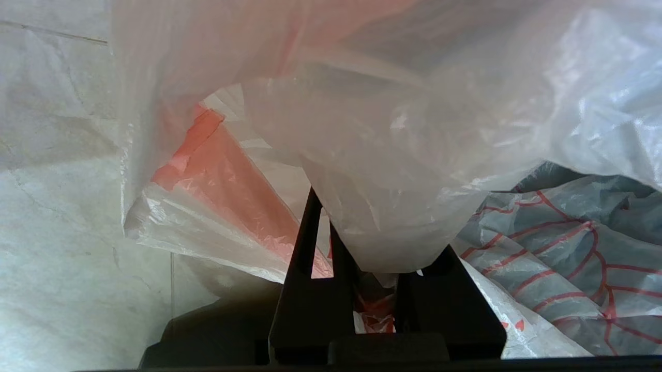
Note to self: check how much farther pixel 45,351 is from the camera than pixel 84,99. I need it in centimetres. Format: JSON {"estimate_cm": 21.1}
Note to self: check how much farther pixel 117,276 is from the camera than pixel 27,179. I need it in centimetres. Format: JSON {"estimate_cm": 10.4}
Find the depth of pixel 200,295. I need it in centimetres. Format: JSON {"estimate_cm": 51.2}
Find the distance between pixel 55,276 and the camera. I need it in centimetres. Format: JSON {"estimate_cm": 44.0}
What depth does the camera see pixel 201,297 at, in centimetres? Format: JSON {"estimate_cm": 51.6}
